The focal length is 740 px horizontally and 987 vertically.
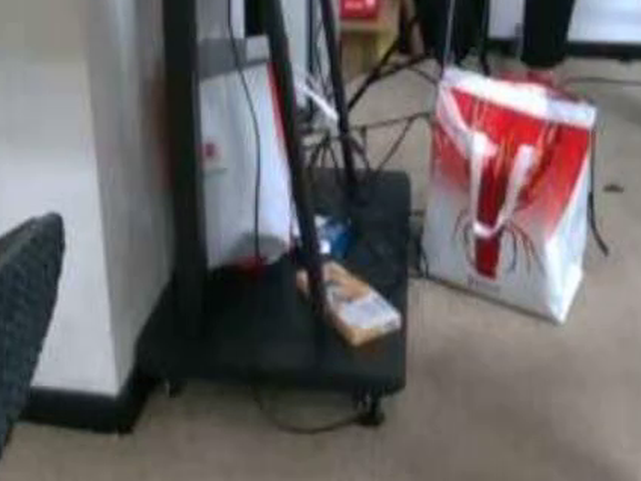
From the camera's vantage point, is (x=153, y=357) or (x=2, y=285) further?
(x=153, y=357)

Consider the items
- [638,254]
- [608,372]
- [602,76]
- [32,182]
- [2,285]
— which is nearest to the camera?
[2,285]

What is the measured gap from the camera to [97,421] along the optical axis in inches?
42.48

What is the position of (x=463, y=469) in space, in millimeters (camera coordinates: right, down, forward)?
(199, 240, 1040)

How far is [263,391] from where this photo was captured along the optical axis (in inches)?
46.04

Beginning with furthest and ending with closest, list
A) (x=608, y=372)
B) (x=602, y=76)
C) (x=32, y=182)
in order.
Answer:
(x=602, y=76) → (x=608, y=372) → (x=32, y=182)

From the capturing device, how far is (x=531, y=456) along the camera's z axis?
106.5cm

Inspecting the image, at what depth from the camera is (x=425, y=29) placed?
278.2cm

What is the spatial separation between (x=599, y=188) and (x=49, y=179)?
133.8 cm

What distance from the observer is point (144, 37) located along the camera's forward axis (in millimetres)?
1083

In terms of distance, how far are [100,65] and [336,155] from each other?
0.80 meters

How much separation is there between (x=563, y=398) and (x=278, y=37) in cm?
60.8

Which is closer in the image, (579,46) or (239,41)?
(239,41)

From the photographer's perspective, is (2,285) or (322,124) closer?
(2,285)

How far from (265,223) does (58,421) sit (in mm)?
388

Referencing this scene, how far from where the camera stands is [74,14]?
89.6 centimetres

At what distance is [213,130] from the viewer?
1.14m

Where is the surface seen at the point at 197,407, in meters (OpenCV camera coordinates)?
(-0.190, 0.193, 1.134)

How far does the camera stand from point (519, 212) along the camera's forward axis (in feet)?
4.22

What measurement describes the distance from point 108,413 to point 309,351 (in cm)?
30.3

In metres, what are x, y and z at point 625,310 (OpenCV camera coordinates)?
(0.558, 0.097, 1.366)

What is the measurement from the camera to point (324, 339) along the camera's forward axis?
1.14m

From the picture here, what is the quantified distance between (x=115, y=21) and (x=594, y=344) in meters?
0.88
